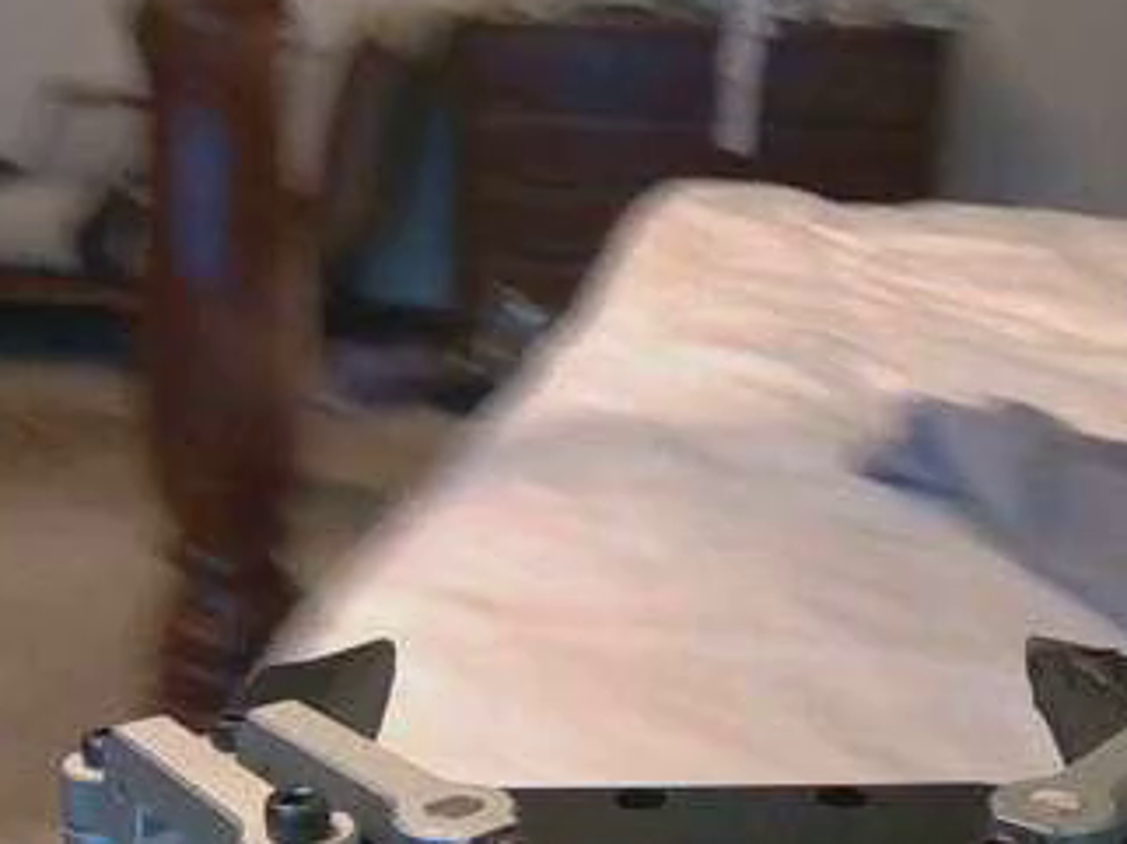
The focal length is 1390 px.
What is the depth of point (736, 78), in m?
3.14
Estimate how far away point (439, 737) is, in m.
0.36
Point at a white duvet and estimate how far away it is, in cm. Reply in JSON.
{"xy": [652, 586], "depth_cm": 47.1}
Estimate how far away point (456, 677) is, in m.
0.39
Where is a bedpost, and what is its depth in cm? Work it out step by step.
Location: (208, 15)
Edge pixels: (153, 107), (275, 102)
Apparent size = √((275 − 153)² + (107 − 102)²) = 122 px
Physical size ≈ 6.2 cm
Distance from the camera = focal length × physical size ÷ apparent size = 1390 × 6.2 ÷ 122 = 70.6 cm
